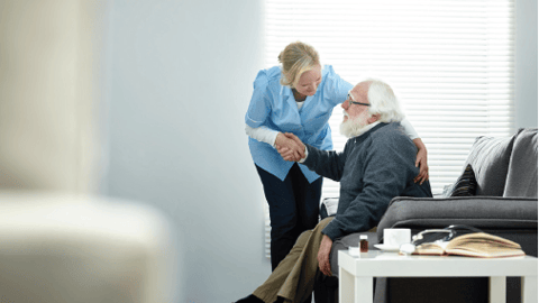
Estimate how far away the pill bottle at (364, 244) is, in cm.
315.2
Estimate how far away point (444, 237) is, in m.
3.132
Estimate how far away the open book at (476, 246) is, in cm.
301.2
